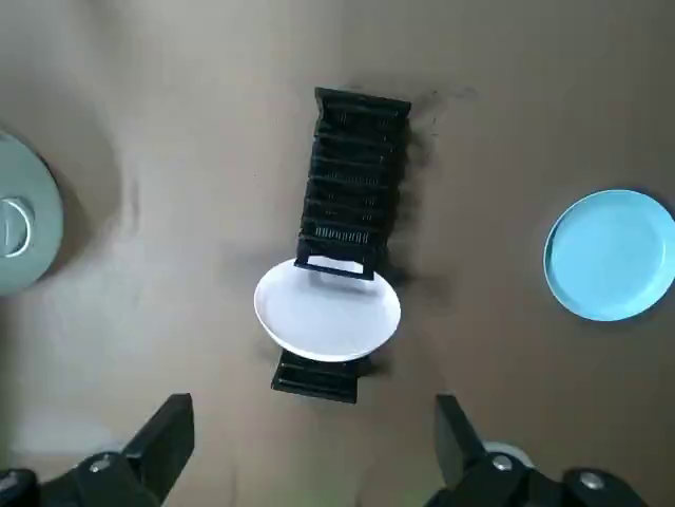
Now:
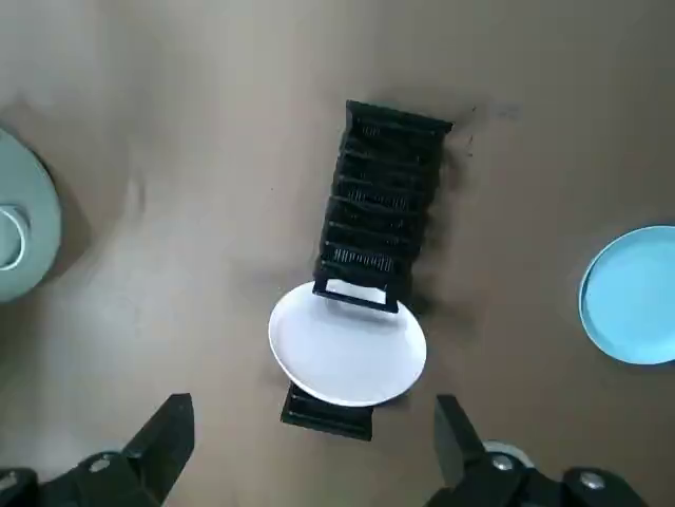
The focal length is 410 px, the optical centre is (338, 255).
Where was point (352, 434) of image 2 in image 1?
[337, 397]
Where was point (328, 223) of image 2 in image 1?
[307, 201]
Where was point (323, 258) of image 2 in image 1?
[304, 233]
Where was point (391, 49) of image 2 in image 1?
[356, 42]
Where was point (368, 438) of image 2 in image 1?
[353, 401]
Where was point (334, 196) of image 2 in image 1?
[312, 177]
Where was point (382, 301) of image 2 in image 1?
[359, 271]
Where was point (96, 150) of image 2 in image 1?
[92, 148]
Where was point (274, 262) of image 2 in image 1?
[260, 243]
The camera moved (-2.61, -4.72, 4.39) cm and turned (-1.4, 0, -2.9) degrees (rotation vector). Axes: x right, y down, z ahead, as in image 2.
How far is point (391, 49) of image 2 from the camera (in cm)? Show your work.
Match in image 1: (356, 42)
Lens distortion: small
With the camera's turn undone = (356, 42) rotated by (1.4, 0, 2.9) degrees = (367, 30)
Parallax in x = 367 - 391 = -24 px
Pixels from centre = 367 - 338 = 29 px
Depth = (focal length * move right - pixels from centre * move ahead) / parallax = (410 * (-2.61) - 29 * 4.39) / (-24) = (-1070.1 - 127.31) / (-24) = -1197.41 / (-24) = 49.9 cm
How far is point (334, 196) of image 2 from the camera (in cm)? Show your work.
Match in image 1: (312, 177)
Lens distortion: small
With the camera's turn undone = (312, 177) rotated by (1.4, 0, 2.9) degrees = (316, 165)
Parallax in y = 165 - 196 = -31 px
Pixels from centre = 165 - 255 = -90 px
Depth = (focal length * move down - pixels from centre * move ahead) / parallax = (410 * (-4.72) - (-90) * 4.39) / (-31) = (-1935.2 - (-395.1)) / (-31) = -1540.1 / (-31) = 49.7 cm
